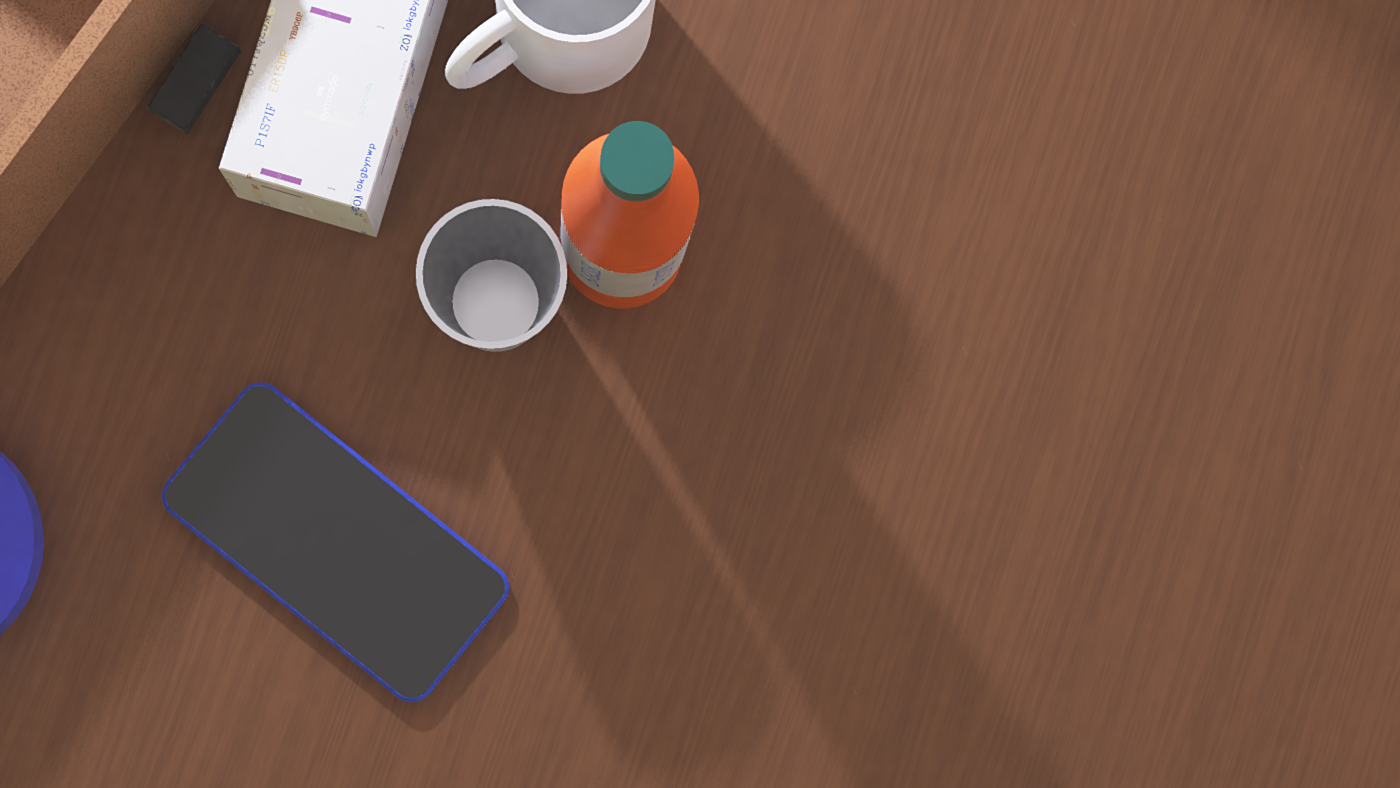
Can you tell how far the phone near (x=335, y=542) is from the camera in metres? Just the number.
1.28
Tell me the distance from the viewpoint to the mug near (x=555, y=50). (in metres) Just the number.
1.23
Tell me how far into the scene the cup near (x=491, y=274) sits, measured from the camera. (in metres) Just the number.
1.31
please estimate depth for pixel (x=378, y=108)
(in metres) Just the number.
1.24
Checking: how far is the block near (x=194, y=79) from my camera right now in metres? Just the number.
1.30
